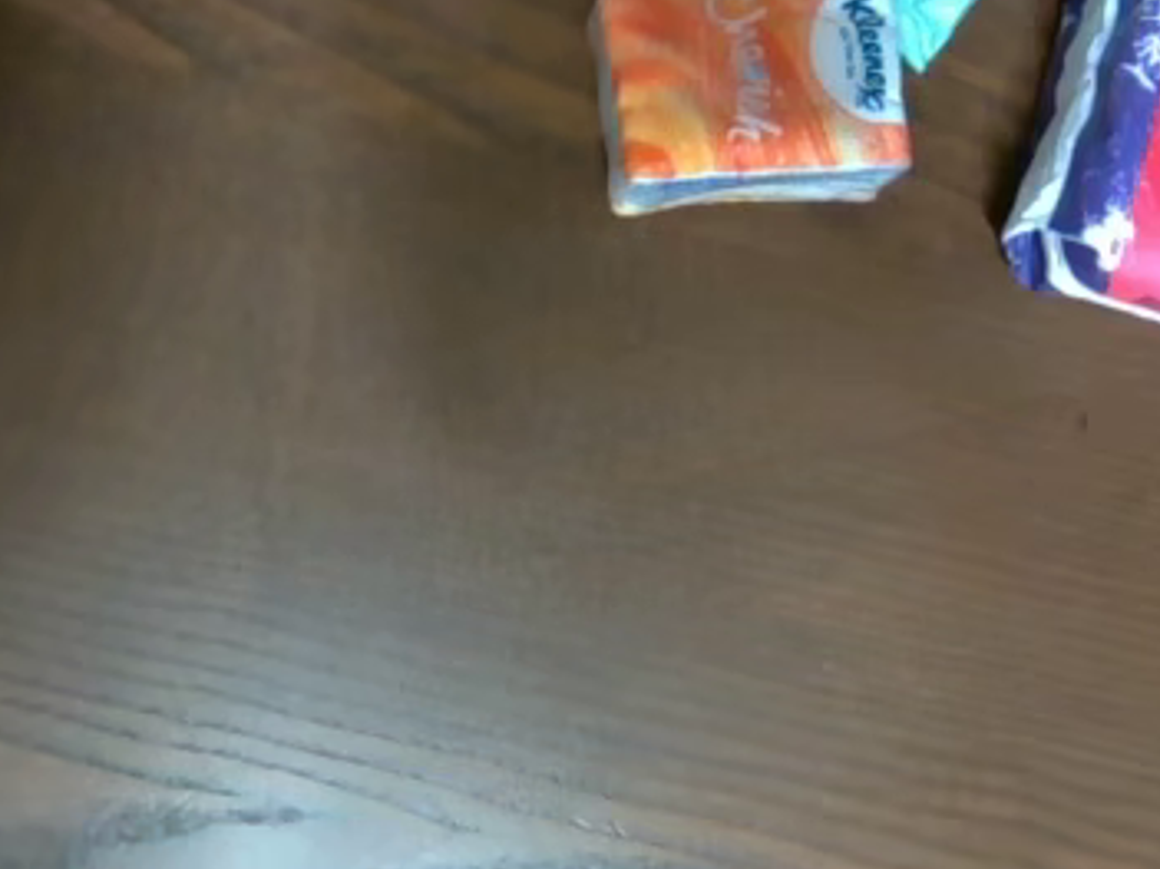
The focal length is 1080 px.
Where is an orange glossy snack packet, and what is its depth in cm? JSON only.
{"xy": [748, 57], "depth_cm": 25.6}
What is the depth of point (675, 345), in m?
0.29
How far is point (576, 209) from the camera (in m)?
0.28
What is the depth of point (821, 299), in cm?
29.4
